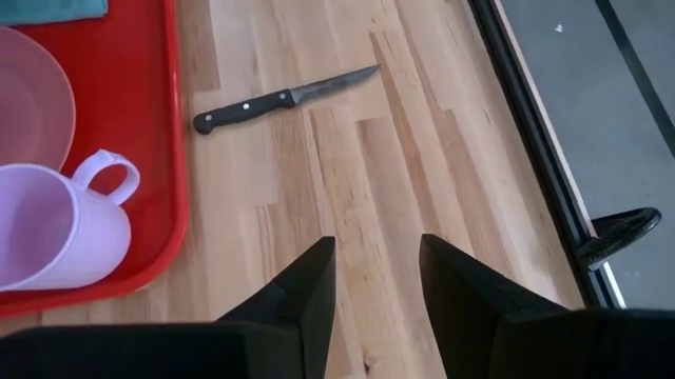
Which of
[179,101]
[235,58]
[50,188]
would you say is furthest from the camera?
[235,58]

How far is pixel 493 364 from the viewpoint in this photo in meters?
0.062

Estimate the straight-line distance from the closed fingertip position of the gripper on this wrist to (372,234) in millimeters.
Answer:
233

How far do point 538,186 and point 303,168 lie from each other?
0.255m

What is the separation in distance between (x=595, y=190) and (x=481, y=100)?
126.4 cm

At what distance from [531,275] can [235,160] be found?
0.320 metres

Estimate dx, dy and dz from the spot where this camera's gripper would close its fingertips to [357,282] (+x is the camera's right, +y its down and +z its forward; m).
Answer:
(0.002, 0.068, 0.216)

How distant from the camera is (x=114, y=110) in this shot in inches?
13.73

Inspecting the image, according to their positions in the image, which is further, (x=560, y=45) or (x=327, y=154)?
(x=560, y=45)

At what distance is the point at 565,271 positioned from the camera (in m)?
0.347

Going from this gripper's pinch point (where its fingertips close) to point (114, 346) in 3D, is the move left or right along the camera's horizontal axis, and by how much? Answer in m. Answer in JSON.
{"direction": "left", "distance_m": 0.035}

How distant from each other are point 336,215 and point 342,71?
0.554 ft

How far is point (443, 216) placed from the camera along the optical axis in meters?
0.352

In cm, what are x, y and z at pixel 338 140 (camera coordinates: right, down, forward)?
(-0.6, -5.5, 36.6)

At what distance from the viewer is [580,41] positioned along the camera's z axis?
1.565m

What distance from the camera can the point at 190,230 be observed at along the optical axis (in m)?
0.325

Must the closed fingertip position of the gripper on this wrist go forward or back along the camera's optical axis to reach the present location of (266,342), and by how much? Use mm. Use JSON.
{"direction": "back", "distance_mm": 67}

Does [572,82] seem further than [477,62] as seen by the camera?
Yes

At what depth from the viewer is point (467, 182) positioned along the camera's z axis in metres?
0.366

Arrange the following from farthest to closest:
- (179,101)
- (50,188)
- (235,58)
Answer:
(235,58) → (179,101) → (50,188)

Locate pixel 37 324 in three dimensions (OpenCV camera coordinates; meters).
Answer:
(-0.262, 0.114, 0.291)

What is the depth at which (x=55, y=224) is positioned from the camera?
289 millimetres

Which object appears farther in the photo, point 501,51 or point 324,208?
point 501,51

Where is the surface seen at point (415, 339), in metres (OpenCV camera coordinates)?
(0.066, 0.137, 0.316)

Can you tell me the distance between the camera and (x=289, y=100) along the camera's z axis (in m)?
0.363

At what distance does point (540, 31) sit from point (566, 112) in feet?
1.385

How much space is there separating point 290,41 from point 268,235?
22.6 centimetres
